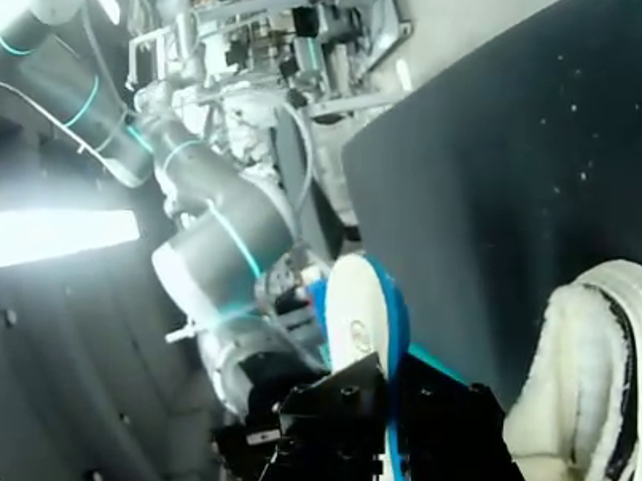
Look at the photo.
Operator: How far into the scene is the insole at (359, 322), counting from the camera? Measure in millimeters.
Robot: Close to 121 mm.
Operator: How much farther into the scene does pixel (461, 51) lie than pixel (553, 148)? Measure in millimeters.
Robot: 957 mm more distance.
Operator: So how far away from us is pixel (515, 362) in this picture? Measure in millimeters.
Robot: Roughly 276 mm.
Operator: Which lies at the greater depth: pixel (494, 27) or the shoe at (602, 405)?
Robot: Looks like pixel (494, 27).
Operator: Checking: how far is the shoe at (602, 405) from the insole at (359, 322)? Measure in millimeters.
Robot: 156 mm
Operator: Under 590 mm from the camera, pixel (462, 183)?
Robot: yes
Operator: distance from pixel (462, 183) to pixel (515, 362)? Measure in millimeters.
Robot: They're about 185 mm apart.
